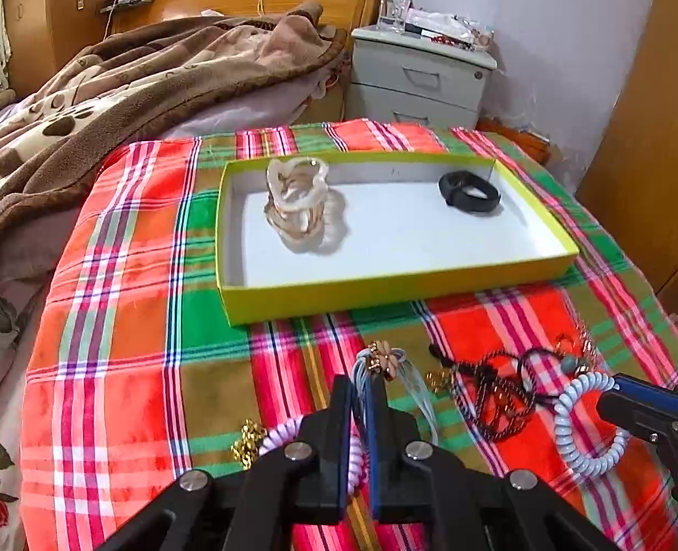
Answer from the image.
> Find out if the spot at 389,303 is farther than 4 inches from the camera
yes
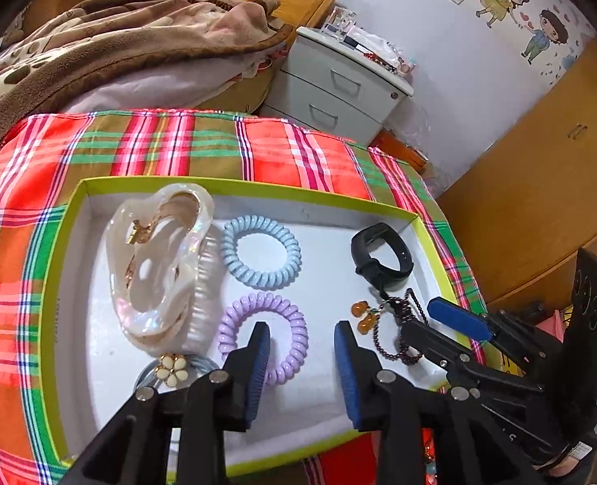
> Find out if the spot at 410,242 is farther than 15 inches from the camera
no
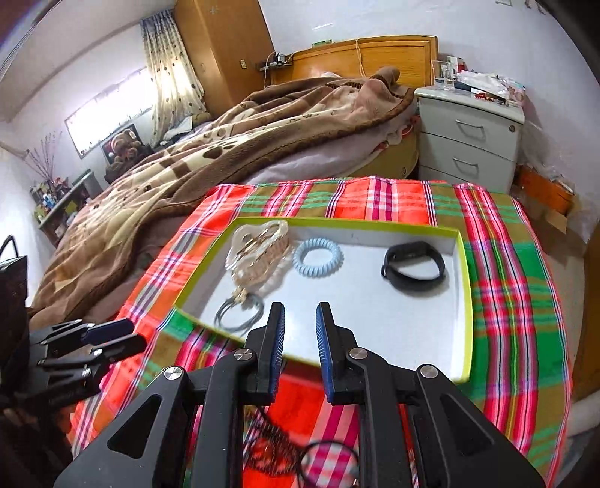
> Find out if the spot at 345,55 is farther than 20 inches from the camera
yes
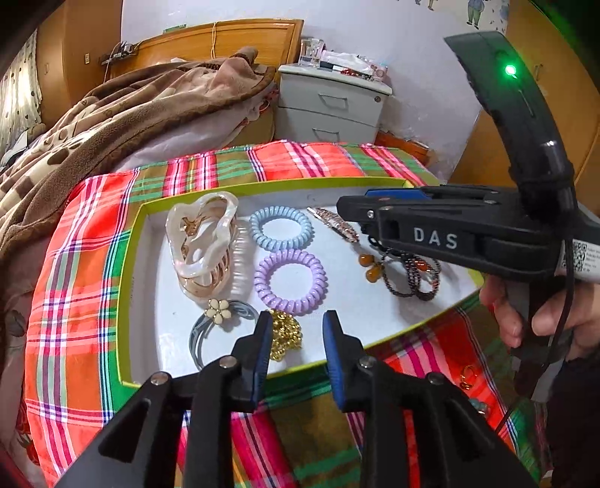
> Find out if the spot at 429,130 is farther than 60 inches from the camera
no
